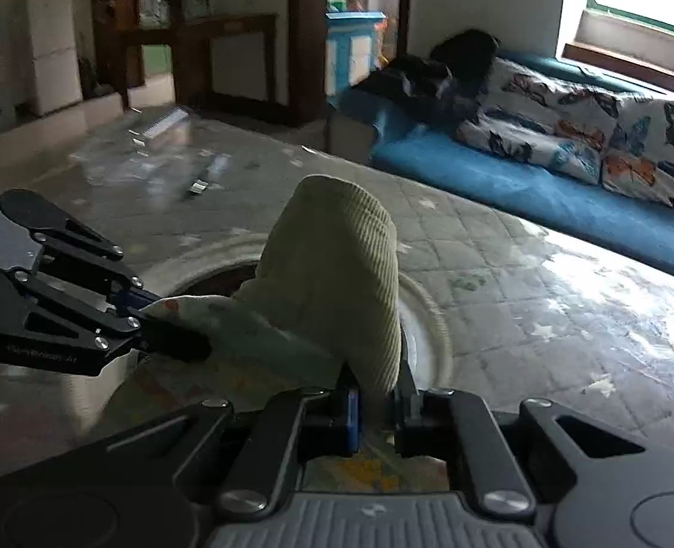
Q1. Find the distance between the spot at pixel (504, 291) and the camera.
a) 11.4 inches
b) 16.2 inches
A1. b) 16.2 inches

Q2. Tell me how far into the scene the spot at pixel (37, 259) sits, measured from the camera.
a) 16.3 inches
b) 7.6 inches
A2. b) 7.6 inches

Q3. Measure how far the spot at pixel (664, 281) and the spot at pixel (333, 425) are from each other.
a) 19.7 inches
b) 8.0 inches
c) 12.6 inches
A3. a) 19.7 inches

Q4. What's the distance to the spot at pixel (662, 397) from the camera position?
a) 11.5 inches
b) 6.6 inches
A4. a) 11.5 inches

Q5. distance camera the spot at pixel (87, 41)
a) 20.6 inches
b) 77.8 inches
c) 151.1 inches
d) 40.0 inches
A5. c) 151.1 inches

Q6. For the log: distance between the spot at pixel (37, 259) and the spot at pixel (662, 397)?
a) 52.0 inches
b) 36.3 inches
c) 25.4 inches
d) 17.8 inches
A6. d) 17.8 inches

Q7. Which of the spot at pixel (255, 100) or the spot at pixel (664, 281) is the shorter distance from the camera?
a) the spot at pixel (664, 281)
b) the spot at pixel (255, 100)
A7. a) the spot at pixel (664, 281)

